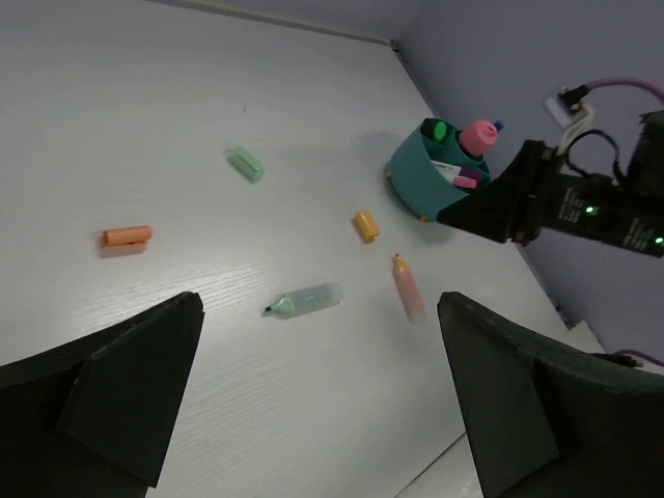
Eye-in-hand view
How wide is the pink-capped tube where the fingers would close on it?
0.053 metres.
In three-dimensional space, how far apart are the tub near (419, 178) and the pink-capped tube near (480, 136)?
0.101 metres.
